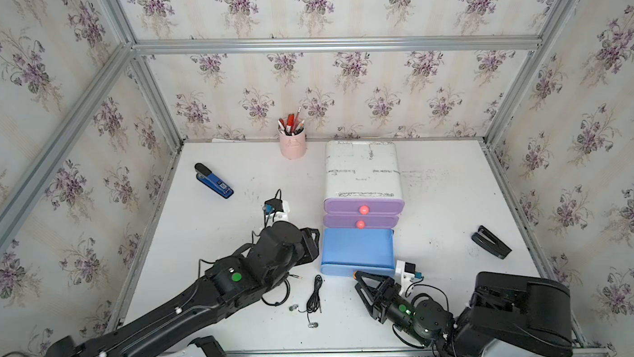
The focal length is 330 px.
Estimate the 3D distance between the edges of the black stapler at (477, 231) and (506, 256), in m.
0.10
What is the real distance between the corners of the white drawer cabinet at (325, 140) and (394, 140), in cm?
18.9
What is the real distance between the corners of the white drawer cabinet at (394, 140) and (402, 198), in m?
0.18
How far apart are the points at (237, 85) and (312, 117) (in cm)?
28.4
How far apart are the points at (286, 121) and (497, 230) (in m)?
0.76
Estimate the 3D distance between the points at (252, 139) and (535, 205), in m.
0.99
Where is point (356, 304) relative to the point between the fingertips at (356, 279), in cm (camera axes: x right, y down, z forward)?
0.4, 8.2, 5.6
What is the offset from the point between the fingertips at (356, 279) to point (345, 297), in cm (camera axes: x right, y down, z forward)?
-2.3, 7.1, 7.2
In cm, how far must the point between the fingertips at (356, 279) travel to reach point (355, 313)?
11.1
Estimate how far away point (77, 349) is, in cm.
41.5
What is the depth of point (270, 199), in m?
0.69
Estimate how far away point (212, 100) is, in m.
1.13
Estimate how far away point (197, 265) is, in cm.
51.7
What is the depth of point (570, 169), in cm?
90.0
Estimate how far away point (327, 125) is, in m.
1.23
